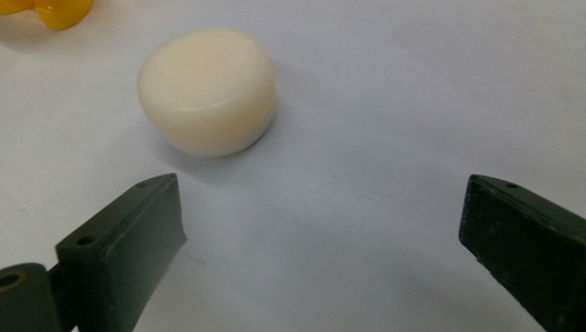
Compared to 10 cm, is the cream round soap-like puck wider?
no

